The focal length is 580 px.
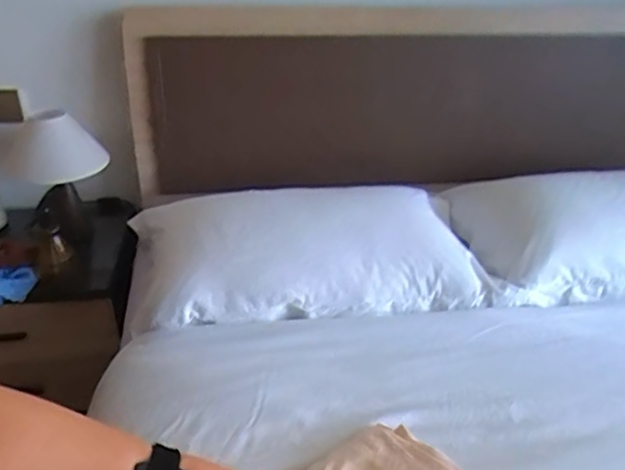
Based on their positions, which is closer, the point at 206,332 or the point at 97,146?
the point at 206,332

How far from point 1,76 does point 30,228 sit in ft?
1.34

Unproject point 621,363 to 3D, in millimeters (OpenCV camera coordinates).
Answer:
(584, 242, 1101)

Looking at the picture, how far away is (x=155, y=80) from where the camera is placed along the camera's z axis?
1.46 metres

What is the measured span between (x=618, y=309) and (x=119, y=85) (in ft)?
4.21

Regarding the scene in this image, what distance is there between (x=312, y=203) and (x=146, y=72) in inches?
21.12

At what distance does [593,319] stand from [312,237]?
0.60 meters

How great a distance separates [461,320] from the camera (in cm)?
115.8

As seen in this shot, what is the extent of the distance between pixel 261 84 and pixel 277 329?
56.8cm

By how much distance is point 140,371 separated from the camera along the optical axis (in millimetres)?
1093

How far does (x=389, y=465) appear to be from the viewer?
0.82 meters

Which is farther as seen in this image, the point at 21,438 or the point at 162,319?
the point at 162,319

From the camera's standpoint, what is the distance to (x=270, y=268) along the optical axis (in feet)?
3.64

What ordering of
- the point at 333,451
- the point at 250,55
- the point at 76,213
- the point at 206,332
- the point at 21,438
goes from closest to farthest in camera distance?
1. the point at 21,438
2. the point at 333,451
3. the point at 206,332
4. the point at 250,55
5. the point at 76,213

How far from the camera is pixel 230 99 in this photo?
1398 millimetres

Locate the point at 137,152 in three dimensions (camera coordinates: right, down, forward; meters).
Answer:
(-0.455, -0.215, 1.513)

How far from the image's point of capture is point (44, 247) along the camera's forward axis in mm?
1345

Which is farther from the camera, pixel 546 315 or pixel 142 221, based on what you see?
pixel 142 221

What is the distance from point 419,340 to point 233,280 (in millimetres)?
376

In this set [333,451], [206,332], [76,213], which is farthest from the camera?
[76,213]

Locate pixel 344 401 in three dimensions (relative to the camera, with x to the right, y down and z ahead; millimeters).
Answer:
(54, 280, 985)

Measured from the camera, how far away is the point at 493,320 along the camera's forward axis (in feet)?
3.83

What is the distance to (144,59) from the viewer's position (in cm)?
146.5
